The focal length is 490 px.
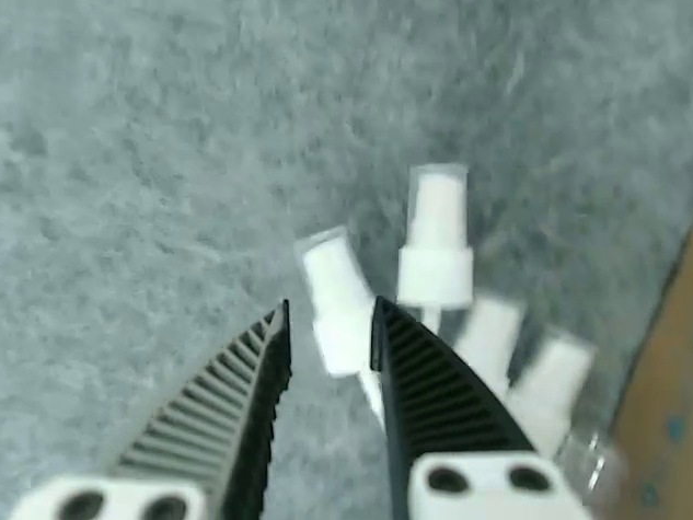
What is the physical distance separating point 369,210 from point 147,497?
0.123 m

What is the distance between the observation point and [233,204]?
0.174 metres

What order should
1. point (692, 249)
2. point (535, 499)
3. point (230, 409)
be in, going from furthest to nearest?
point (692, 249) > point (230, 409) > point (535, 499)

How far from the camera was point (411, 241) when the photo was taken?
6.43 inches

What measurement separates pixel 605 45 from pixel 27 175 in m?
0.210

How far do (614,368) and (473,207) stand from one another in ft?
0.260

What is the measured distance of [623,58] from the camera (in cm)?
18.1

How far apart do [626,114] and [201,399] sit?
17.5cm

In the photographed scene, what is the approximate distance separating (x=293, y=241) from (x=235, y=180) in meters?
0.030

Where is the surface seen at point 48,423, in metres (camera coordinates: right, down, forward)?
(-0.104, 0.057, 0.172)

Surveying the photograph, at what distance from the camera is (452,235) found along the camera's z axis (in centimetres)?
16.0

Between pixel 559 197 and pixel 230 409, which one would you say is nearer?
pixel 230 409

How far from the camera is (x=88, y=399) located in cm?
17.2

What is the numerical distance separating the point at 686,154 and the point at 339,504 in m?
0.180

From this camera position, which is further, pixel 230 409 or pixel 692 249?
pixel 692 249

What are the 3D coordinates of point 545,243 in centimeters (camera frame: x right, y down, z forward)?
(7.2, -0.6, 18.0)

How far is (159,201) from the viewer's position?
0.566ft

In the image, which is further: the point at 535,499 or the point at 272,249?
the point at 272,249

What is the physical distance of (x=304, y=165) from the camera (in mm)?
175

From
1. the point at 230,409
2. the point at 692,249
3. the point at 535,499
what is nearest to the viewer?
the point at 535,499

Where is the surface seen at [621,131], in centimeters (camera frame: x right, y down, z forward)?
(10.0, -4.7, 18.1)

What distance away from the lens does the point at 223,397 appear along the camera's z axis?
9.8cm

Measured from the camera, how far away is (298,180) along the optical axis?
17.5cm
